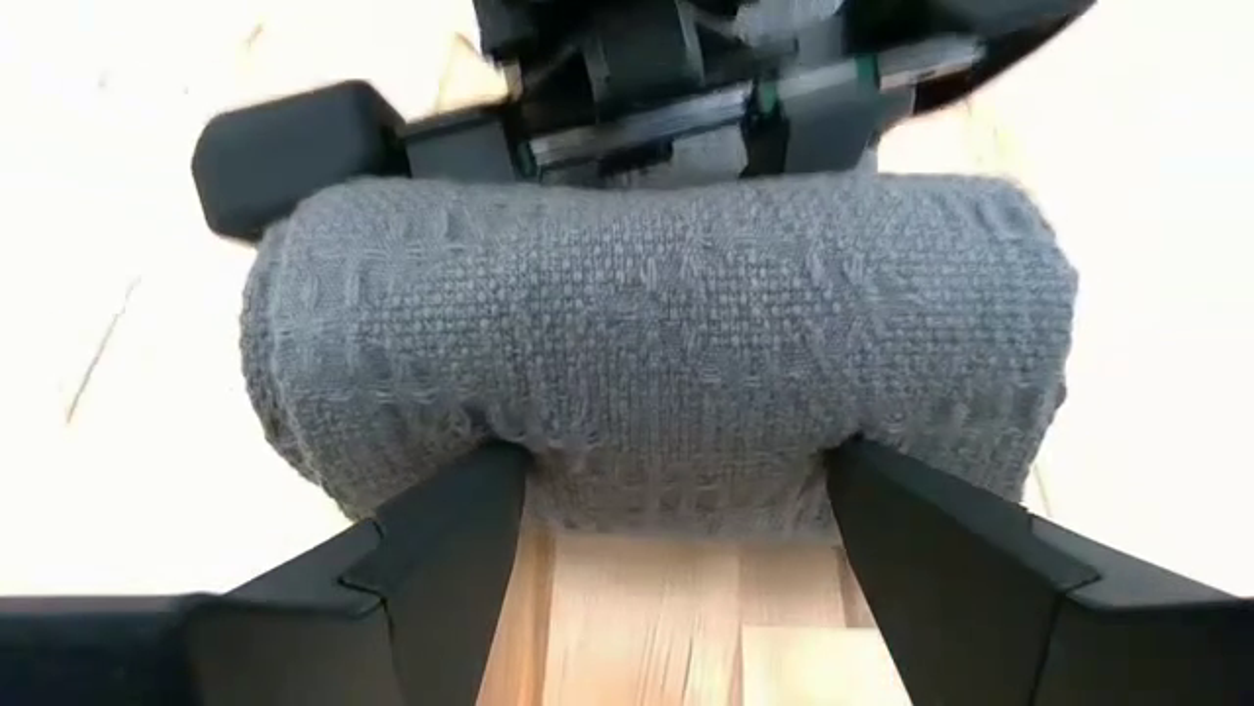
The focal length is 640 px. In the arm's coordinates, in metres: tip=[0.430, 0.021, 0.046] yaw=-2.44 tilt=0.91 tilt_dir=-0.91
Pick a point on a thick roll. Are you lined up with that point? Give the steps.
Thick roll: at (659, 336)
Going straight down, the gripper lands at: (689, 463)
Offset right in the picture ~ -0.007 m
Offset up in the picture ~ 0.009 m
Picture right, in the arm's axes = (cos(yaw), sin(yaw)) = (cos(-2.44), sin(-2.44)) = (-0.764, -0.645)
Picture up, in the arm's axes = (-sin(yaw), cos(yaw)) = (0.645, -0.764)
Move = offset right * picture right + offset up * picture up = -0.007 * (-0.764, -0.645) + 0.009 * (0.645, -0.764) = (0.011, -0.002) m
Target = tip + move = (0.430, 0.021) + (0.011, -0.002) = (0.441, 0.019) m
Distance to move = sqrt(0.011**2 + (-0.002)**2) = 0.011 m
Lined up (within 0.02 m)? 0.011 < 0.02, so yes
